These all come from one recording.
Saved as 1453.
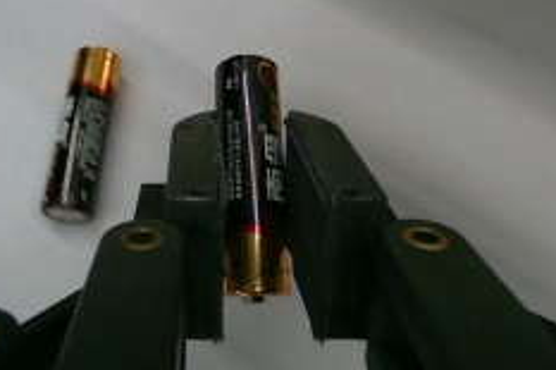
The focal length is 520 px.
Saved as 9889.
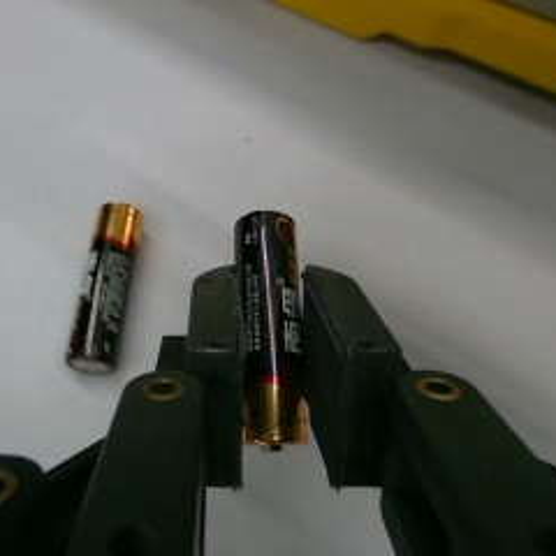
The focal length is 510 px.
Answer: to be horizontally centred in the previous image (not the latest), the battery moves right.
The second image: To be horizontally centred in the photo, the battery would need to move right.
